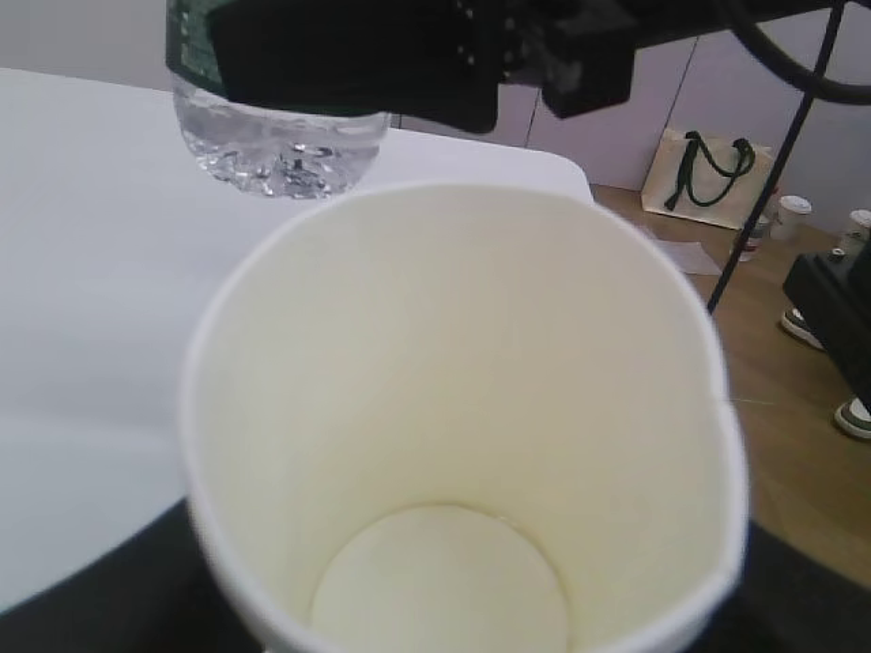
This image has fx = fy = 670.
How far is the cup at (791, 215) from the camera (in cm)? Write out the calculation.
Real span ≈ 14.4 cm
Edge pixels: (783, 240), (798, 197)
Span in the image = √((798 − 783)² + (240 − 197)²) = 46 px
Distance from the camera = focal length × real span ÷ span in the image = 670 × 14.4 ÷ 46 = 209.7 cm
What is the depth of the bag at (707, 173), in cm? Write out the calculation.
Real span ≈ 26.4 cm
Edge pixels: (698, 221), (715, 137)
Span in the image = √((715 − 698)² + (221 − 137)²) = 86 px
Distance from the camera = focal length × real span ÷ span in the image = 670 × 26.4 ÷ 86 = 205.7 cm
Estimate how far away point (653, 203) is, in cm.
219.1
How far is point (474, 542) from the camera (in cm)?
15.6
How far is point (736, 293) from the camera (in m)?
1.84
